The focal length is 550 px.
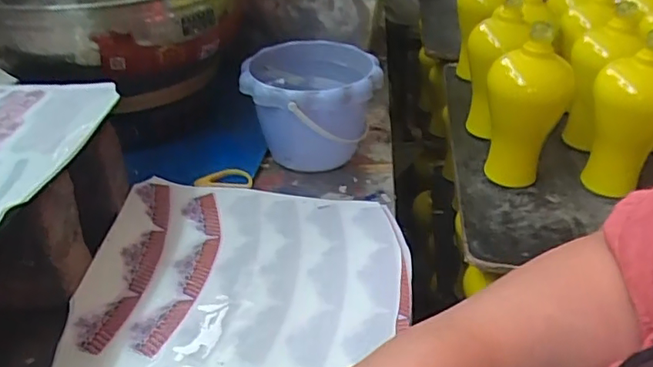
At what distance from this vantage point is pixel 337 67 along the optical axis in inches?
26.23

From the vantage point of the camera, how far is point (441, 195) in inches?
51.53

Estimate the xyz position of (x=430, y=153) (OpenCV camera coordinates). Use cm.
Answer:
(24.7, -7.3, 132.3)

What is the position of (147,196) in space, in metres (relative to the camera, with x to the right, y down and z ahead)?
(-0.180, 0.013, 0.558)

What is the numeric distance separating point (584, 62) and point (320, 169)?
1.509ft

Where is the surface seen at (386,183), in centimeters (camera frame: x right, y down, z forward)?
(6.9, 0.0, 63.5)

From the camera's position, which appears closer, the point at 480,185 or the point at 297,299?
the point at 297,299

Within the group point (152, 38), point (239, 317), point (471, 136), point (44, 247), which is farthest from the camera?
point (471, 136)

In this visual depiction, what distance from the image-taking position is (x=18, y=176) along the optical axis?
392mm

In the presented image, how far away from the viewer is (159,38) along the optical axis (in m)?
0.54

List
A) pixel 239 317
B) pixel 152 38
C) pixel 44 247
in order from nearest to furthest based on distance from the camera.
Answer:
pixel 44 247 < pixel 239 317 < pixel 152 38

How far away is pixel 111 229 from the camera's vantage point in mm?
507

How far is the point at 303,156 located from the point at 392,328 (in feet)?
0.81

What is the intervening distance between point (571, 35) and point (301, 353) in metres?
0.74

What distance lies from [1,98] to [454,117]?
78.9cm

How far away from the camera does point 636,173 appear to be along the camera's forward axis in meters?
0.72

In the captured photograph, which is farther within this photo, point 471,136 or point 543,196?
point 471,136

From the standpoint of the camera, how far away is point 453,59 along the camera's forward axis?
1.23 m

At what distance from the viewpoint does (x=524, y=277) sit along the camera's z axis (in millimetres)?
326

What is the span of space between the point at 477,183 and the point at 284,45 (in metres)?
0.32

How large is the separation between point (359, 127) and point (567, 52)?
0.48 m

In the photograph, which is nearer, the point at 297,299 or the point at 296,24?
the point at 297,299

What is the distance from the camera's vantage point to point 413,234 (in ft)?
3.83
